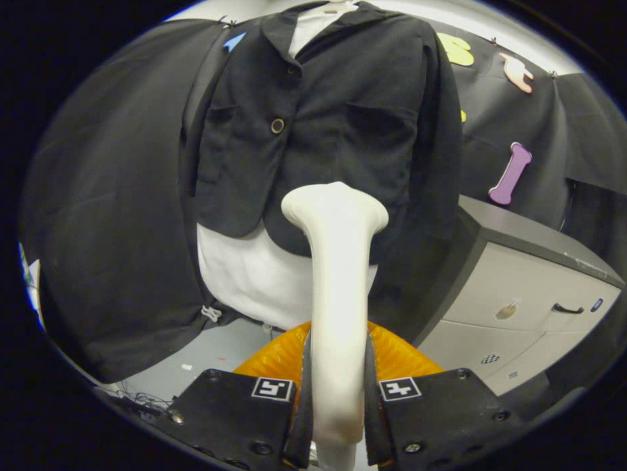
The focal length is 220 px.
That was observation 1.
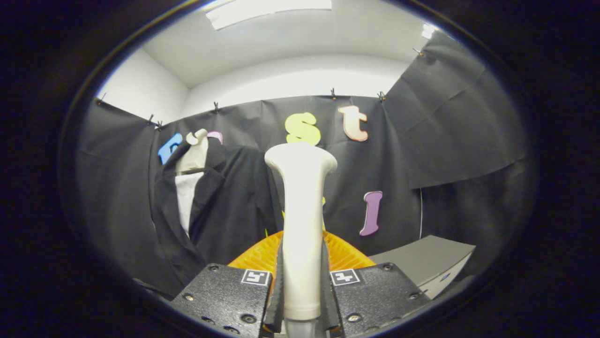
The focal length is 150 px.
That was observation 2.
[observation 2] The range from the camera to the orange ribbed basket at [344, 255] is 0.09 metres.
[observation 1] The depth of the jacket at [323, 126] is 0.25 metres.
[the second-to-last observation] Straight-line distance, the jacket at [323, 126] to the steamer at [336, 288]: 0.24 metres.
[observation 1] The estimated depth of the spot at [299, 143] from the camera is 0.27 metres.
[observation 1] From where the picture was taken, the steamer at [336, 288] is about 0.12 metres away.
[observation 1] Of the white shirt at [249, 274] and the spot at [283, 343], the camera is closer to the spot at [283, 343].
